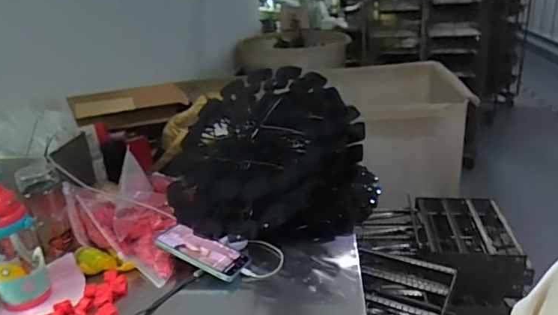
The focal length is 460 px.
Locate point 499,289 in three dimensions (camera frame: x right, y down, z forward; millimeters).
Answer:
(625, 373, 1313)

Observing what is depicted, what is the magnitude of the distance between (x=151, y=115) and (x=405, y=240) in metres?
0.84

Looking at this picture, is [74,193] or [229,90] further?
[229,90]

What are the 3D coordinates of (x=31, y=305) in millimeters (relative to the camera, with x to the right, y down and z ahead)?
(-411, 246, 761)

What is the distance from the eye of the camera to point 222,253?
2.631 ft

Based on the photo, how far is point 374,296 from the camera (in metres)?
0.94

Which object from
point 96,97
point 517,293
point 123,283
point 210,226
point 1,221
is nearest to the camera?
point 1,221

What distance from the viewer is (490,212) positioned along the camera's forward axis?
4.947 ft

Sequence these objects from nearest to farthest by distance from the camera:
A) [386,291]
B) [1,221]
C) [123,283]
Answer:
[1,221] < [123,283] < [386,291]

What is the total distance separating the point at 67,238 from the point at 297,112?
0.49 metres

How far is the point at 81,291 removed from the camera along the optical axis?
0.78 metres

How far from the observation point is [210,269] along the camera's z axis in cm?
76.0

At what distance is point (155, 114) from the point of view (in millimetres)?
1176

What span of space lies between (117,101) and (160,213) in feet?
1.19

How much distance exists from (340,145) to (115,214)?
1.482 ft

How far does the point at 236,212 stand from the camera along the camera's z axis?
0.87 meters

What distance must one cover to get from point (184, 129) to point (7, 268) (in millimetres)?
544

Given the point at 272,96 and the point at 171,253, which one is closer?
the point at 171,253

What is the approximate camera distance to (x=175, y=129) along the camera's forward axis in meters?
1.13

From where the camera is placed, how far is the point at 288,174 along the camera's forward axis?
854mm

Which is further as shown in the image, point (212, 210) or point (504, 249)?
point (504, 249)

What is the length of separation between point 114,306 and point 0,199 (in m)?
0.24

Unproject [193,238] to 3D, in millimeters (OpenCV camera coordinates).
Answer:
(-151, 143, 810)
